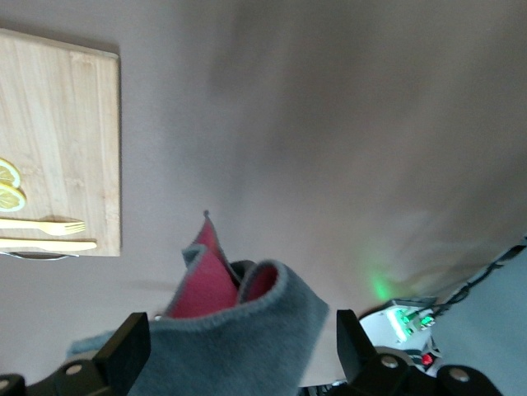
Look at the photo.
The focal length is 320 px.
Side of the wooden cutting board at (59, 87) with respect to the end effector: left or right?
Left.
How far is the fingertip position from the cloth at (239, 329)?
It measures 0.8 centimetres.
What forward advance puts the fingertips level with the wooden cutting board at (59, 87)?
17.8 centimetres or so.
